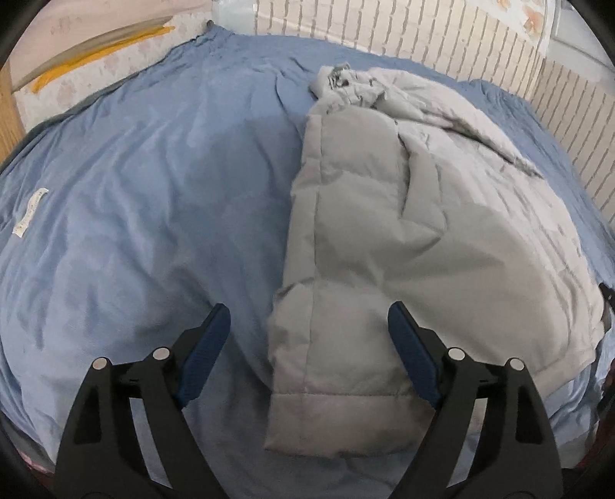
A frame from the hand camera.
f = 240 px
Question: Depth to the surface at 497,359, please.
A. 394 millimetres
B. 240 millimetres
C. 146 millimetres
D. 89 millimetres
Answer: D.

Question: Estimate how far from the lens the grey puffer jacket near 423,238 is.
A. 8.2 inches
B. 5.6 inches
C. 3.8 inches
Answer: B.

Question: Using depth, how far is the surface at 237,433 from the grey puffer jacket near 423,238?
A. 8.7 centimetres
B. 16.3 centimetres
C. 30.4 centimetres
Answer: B.

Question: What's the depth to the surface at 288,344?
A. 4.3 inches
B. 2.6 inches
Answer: A.

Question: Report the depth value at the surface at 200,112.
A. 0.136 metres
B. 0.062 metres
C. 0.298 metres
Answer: C.

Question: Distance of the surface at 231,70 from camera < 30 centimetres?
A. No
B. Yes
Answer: A.

